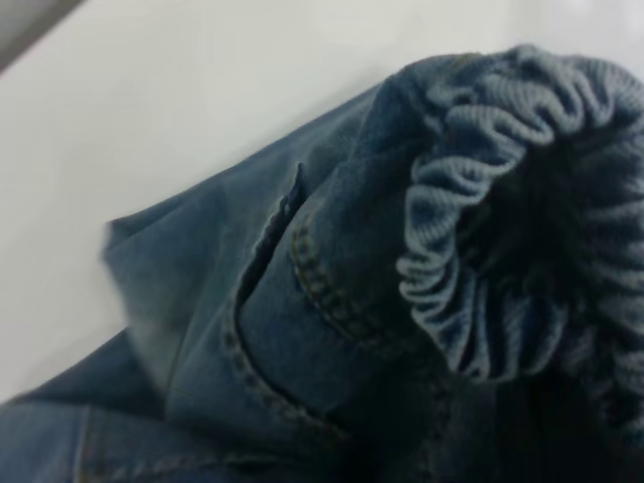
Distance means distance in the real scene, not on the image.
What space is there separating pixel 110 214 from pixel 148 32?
0.106m

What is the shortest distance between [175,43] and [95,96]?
53mm

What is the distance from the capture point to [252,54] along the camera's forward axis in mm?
350

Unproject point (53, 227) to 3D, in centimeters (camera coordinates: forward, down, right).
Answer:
(31.2, -1.0, -13.8)

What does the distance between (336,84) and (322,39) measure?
0.027m

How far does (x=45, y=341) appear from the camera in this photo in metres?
0.298

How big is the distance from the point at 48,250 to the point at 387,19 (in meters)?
0.227

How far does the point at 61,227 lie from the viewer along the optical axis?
312 mm

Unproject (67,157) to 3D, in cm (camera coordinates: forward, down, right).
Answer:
(31.9, -4.7, -13.4)

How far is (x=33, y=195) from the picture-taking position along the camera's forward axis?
314mm

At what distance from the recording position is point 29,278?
0.998 ft

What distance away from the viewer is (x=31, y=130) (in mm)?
321

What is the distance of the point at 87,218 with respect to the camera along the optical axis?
0.315m

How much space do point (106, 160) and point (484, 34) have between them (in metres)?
0.229

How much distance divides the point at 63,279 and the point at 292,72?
16.4 centimetres

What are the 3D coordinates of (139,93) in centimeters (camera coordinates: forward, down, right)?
(33.3, -8.4, -10.2)

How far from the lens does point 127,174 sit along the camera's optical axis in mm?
323

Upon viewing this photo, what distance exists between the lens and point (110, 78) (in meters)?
0.333
